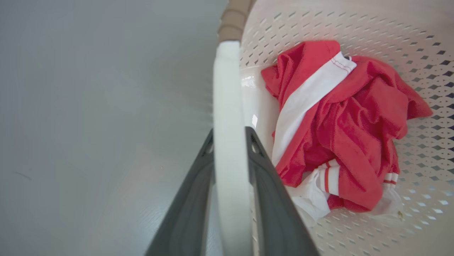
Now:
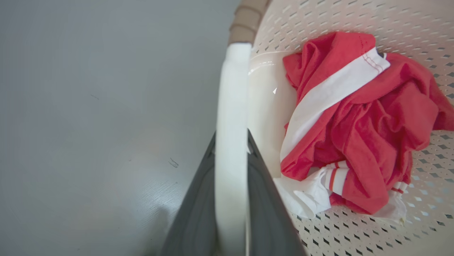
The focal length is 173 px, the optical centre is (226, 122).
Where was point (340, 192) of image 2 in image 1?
moved
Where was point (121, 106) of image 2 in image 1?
[97, 192]
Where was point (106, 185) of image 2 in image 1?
out of view
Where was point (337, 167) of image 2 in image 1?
moved
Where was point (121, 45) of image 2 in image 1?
[91, 91]
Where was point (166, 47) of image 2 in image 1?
[166, 89]
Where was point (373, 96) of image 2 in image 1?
moved
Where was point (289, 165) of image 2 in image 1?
moved
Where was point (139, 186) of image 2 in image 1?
out of view
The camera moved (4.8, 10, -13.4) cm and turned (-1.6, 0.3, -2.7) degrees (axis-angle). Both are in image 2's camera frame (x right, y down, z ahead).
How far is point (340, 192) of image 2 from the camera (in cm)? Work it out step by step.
Same point in image 1: it moved, so can't triangulate
Depth by eye ≈ 15.7 cm
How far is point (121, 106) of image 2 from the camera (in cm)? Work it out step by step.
Same point in image 1: (97, 192)
Lens distortion: too large to triangulate
Depth by eye ≈ 32.9 cm
